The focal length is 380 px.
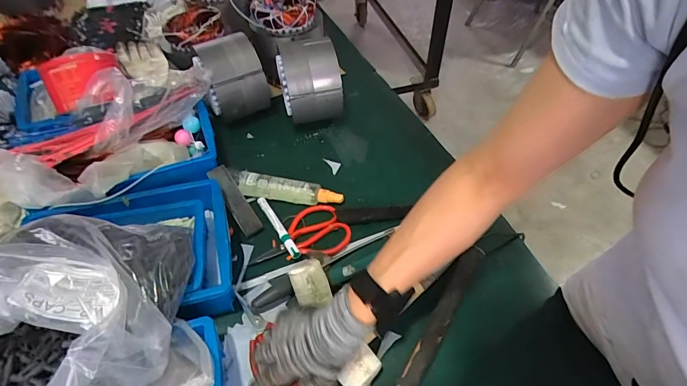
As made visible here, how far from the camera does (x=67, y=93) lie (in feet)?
2.128

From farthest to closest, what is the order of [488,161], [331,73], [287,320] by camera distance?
1. [331,73]
2. [287,320]
3. [488,161]

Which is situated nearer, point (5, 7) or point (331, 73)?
point (331, 73)

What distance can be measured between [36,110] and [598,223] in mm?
1720

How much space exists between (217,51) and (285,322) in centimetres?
50.4

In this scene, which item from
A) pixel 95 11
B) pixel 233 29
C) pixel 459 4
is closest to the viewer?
pixel 233 29

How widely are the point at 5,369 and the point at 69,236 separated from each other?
5.50 inches

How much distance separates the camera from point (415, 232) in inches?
15.41

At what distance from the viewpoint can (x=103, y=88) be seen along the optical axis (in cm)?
63.2

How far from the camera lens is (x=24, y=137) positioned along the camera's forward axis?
612mm

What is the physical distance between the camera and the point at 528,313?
54.9 cm

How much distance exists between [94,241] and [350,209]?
0.360 m

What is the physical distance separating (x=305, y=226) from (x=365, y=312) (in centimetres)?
26.1

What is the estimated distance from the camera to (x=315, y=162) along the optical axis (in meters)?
0.725

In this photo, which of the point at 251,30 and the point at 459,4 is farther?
the point at 459,4

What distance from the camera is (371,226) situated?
62.5 centimetres

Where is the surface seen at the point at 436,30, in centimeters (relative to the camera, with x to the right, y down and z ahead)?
(37.9, -66.5, 155.1)

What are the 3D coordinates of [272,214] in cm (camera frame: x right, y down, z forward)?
(-11.8, 3.5, 63.2)

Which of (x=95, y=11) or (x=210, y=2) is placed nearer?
(x=210, y=2)

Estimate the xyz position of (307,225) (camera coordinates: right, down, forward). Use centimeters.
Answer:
(-6.1, 5.4, 63.7)

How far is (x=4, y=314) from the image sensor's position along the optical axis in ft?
1.148

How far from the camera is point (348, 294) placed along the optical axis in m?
0.407

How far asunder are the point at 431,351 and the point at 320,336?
159mm
